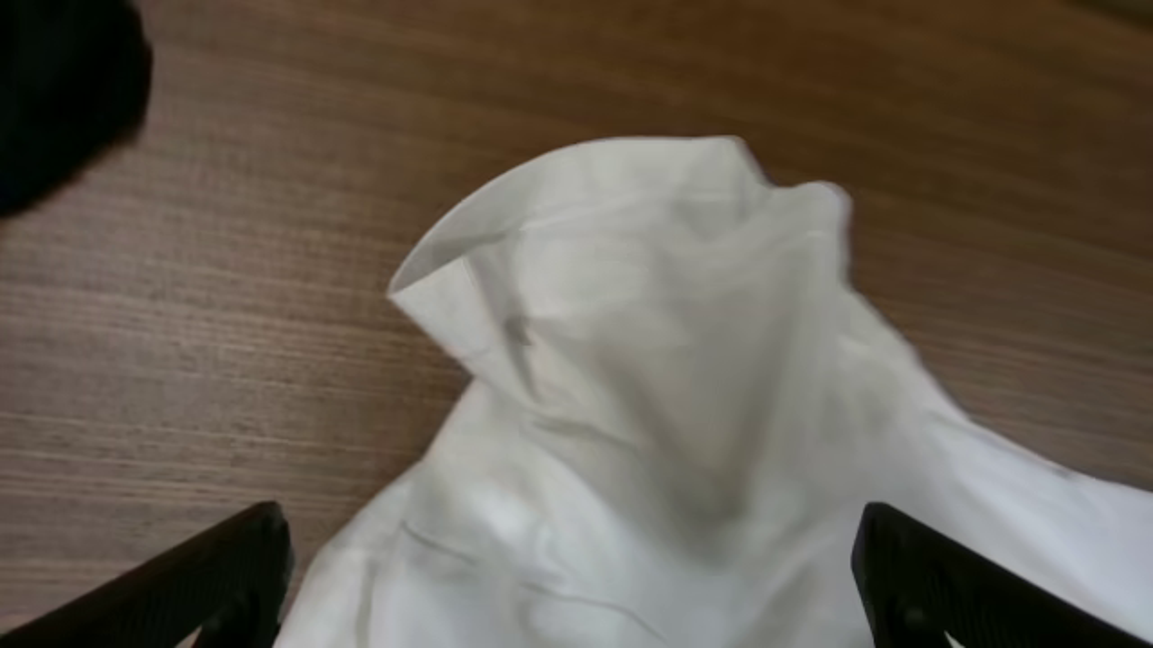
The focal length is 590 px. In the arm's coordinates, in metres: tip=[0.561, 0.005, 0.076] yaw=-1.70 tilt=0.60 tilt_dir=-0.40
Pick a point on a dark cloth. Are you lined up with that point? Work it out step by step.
Dark cloth: at (74, 45)
Going straight down, the gripper lands at: (525, 471)
Gap right in the image ≈ -0.125 m
Gap up in the image ≈ 0.114 m
Image right, in the arm's axes = (cos(yaw), sin(yaw)) = (cos(-1.70), sin(-1.70)) = (-0.129, -0.992)
Image up, in the arm's axes = (-sin(yaw), cos(yaw)) = (0.992, -0.129)
Move = gap right × image right + gap up × image up = -0.125 × (-0.129, -0.992) + 0.114 × (0.992, -0.129) = (0.129, 0.109) m
New position = tip + move = (0.561, 0.005) + (0.129, 0.109) = (0.690, 0.114) m
Distance to move = √(0.129² + 0.109²) = 0.169 m
Lined up (within 0.02 m)? 0.169 ≥ 0.02, so no
